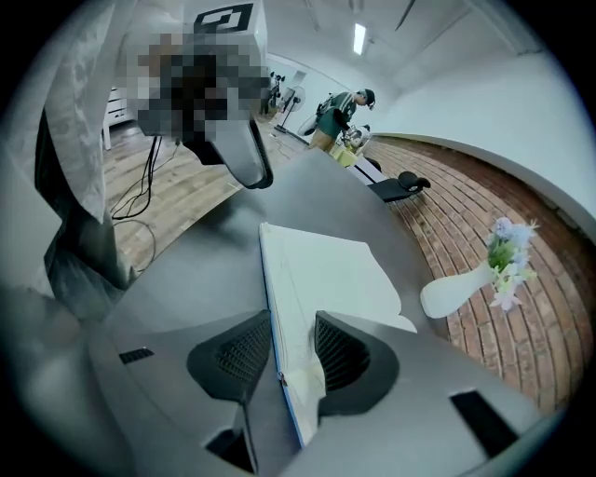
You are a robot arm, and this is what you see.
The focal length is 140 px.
> What's the camera's distance to point (194, 283) in cm? Tell me briefly.
Somewhere near 10.1 cm.
> From the book at (320, 275), how far is point (328, 241) in cm? Tell me briefly.
7.0 cm
> Is the book at (320, 275) less than 6.8 cm from the camera? True or false?
False
> How far into the scene is point (295, 139), counting from the camera in cm? Tell me briefly.
372.8 cm or so.
> For this image, determine the depth of point (353, 287). Give it in cm. Tell me briefly.
The depth is 17.2 cm.
> If I'm looking through this camera, how far away is point (283, 290) in cm? Tell me briefly.
Looks like 13.8 cm.
